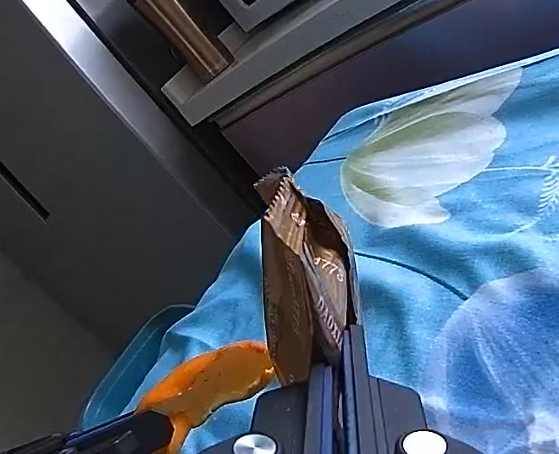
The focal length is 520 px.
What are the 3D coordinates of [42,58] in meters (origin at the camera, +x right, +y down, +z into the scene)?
(-0.395, -0.273, 0.763)

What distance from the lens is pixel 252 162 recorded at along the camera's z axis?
86.9 cm

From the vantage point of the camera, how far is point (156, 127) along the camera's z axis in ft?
2.716

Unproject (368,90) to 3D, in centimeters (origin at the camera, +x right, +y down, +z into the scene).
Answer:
(11.8, -18.3, 67.2)

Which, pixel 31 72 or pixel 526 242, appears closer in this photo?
pixel 526 242

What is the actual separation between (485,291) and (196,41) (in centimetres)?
70.3

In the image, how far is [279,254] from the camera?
0.412ft

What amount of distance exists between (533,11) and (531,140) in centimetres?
32.1

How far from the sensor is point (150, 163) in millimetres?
839

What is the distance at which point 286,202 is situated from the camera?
0.136 m

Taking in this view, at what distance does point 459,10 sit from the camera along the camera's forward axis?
0.537 meters

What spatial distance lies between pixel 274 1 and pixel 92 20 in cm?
31.5

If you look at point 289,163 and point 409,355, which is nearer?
point 409,355

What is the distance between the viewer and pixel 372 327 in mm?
259

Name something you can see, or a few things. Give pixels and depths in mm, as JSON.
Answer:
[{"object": "brown wrapper", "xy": [305, 285], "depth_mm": 119}]

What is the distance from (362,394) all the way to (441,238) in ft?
0.603

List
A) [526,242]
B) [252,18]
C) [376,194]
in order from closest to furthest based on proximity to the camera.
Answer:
[526,242], [376,194], [252,18]

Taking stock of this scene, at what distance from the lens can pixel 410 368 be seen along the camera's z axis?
22.0cm
